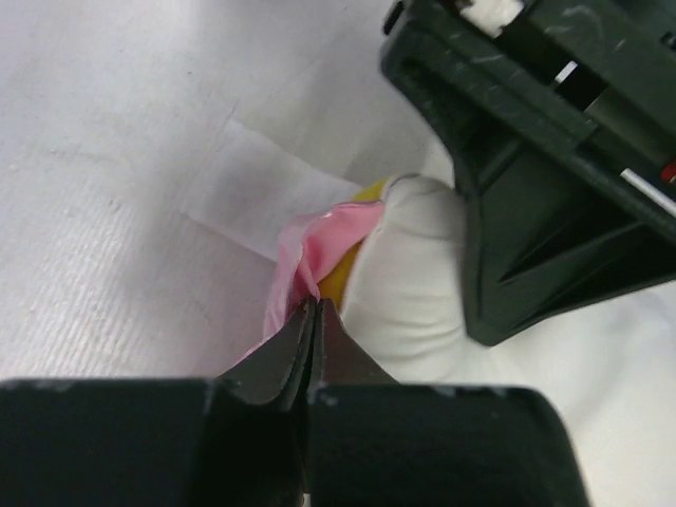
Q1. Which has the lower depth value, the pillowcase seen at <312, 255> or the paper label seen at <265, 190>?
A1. Checking the pillowcase seen at <312, 255> against the paper label seen at <265, 190>, the one with less depth is the pillowcase.

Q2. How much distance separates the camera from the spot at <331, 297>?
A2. The spot at <331, 297> has a depth from the camera of 0.155 m.

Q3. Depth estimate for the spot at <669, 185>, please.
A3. The camera sees the spot at <669, 185> at a depth of 0.104 m.

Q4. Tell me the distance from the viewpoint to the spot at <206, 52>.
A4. Along the camera's viewing axis, the spot at <206, 52> is 0.189 m out.

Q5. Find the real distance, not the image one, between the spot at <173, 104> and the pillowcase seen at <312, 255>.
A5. The actual distance between the spot at <173, 104> and the pillowcase seen at <312, 255> is close to 0.101 m.

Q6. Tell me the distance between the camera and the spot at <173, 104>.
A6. The spot at <173, 104> is at a depth of 0.186 m.

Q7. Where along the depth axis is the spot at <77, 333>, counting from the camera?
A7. In camera coordinates, the spot at <77, 333> has a depth of 0.180 m.

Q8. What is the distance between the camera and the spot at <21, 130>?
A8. The spot at <21, 130> lies at roughly 0.166 m from the camera.

